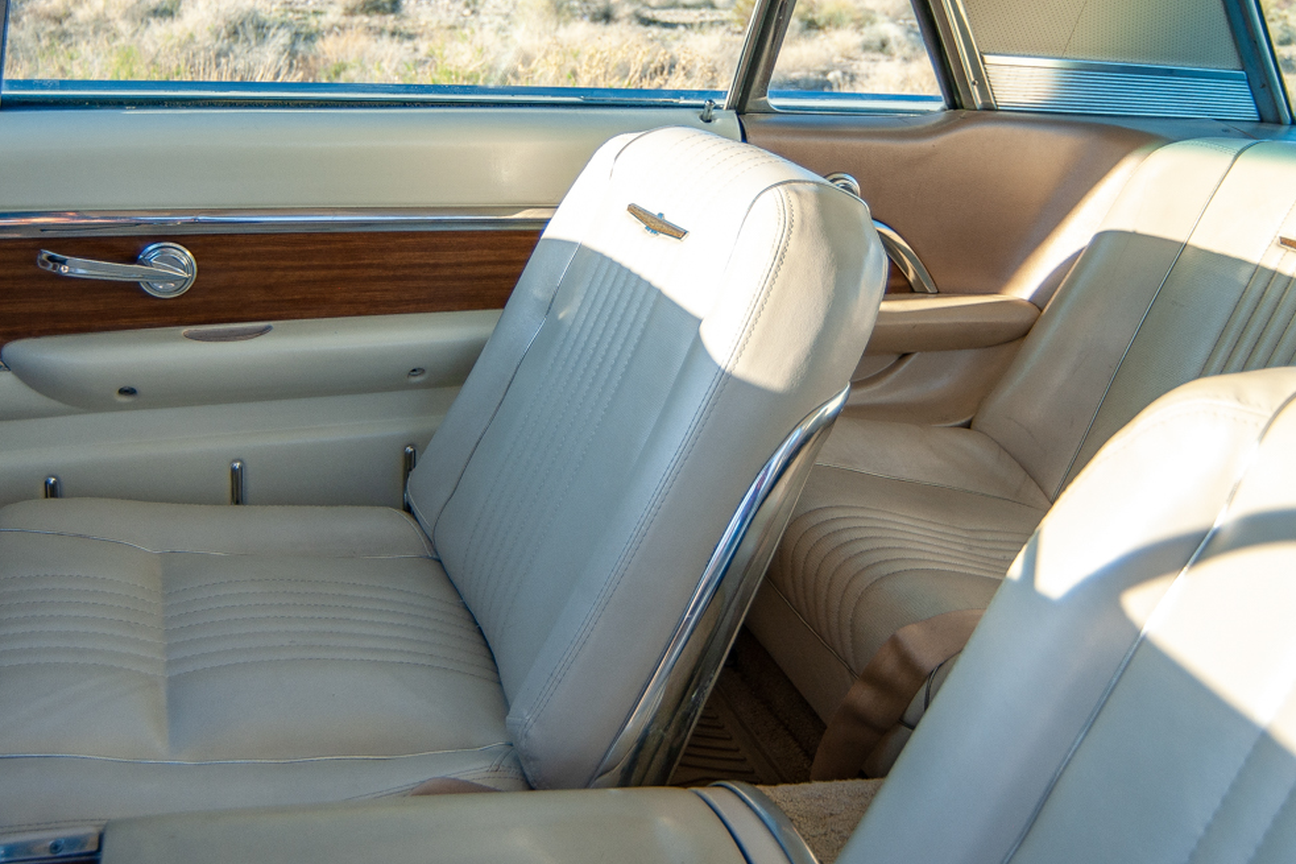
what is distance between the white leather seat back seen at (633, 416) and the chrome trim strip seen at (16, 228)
69 centimeters.
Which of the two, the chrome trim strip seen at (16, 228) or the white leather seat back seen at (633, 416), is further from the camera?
The chrome trim strip.
